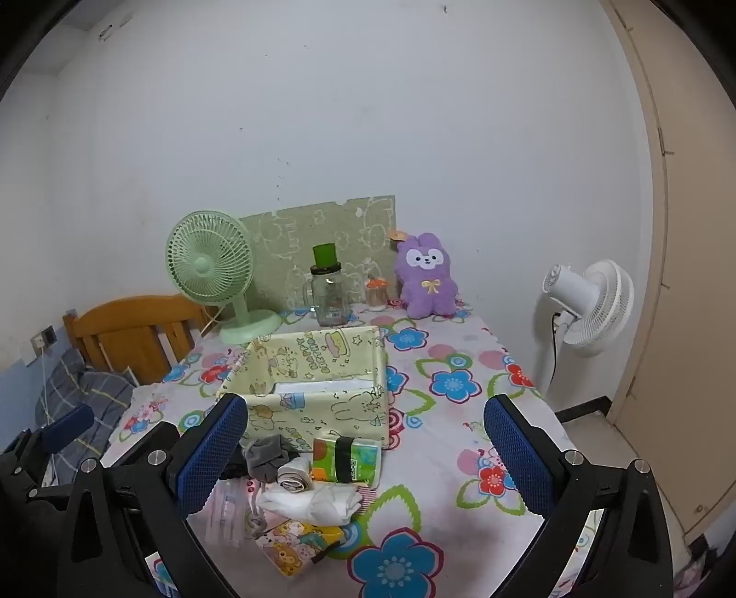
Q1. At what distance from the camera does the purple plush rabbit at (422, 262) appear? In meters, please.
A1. Close to 0.651 m.

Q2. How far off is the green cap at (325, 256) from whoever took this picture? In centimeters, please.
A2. Roughly 61.5 cm.

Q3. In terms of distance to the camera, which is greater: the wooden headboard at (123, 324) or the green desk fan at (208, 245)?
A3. The wooden headboard sits farther back.

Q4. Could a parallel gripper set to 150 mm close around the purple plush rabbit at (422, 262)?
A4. yes

